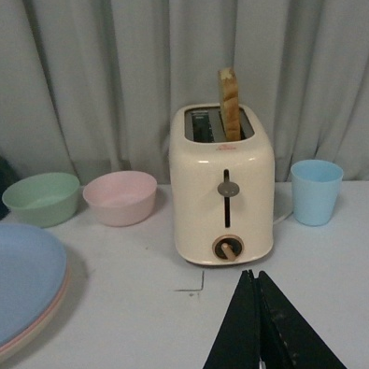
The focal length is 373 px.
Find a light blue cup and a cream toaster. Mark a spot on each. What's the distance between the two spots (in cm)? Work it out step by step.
Light blue cup: at (317, 192), depth ≈ 53.5 cm
Cream toaster: at (221, 196), depth ≈ 42.8 cm
Gap across the image ≈ 14.1 cm
Depth gap = 53.5 − 42.8 = 10.7 cm
Straight-line distance = √(gap across the image² + depth gap²) = √(14.1² + 10.7²) = 17.7 cm
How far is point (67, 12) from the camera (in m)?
0.53
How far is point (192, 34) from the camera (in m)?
0.54
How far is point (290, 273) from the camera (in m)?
0.48
